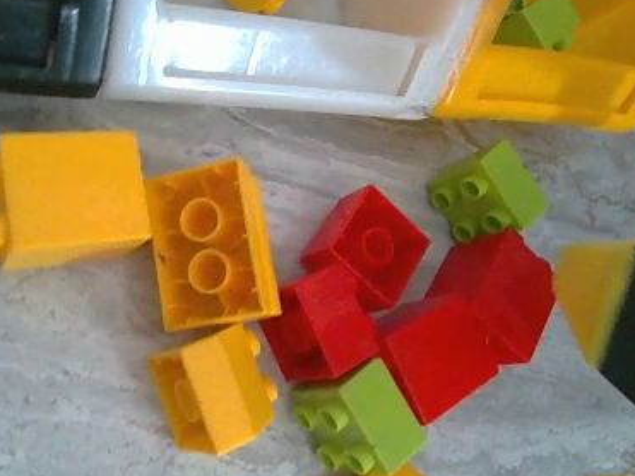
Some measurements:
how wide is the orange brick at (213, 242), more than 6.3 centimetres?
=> no
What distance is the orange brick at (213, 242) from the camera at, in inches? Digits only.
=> 8.0
